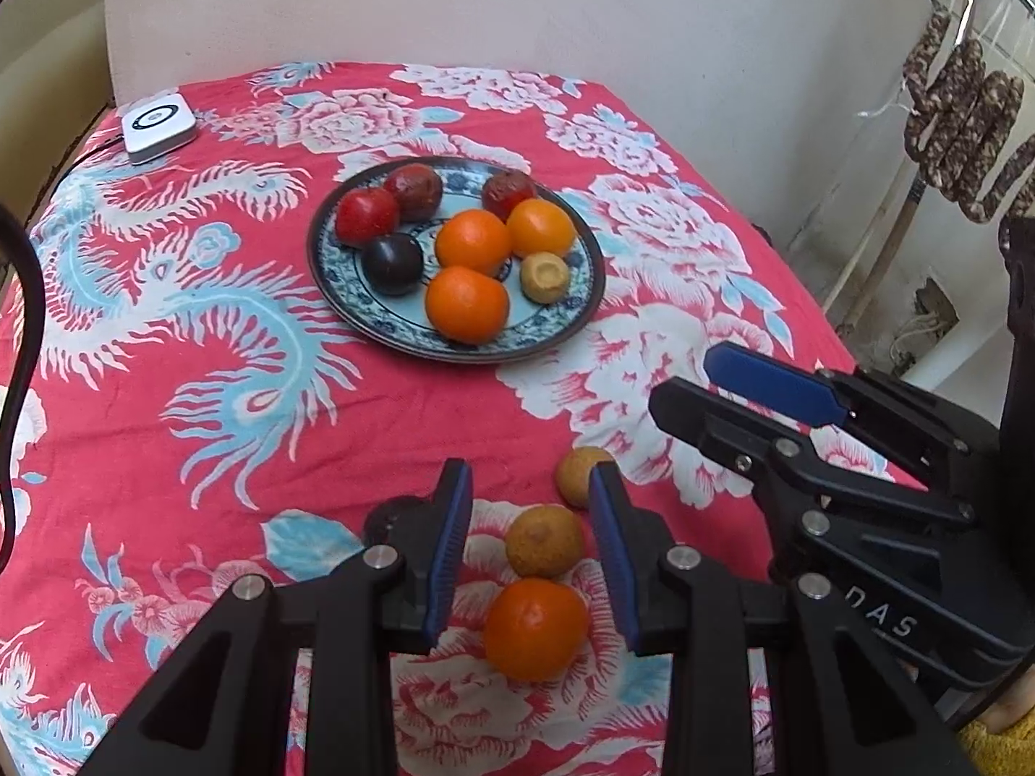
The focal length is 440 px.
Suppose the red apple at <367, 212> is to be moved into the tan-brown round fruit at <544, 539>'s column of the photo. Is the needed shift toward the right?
yes
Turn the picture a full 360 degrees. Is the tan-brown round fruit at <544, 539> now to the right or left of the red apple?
right
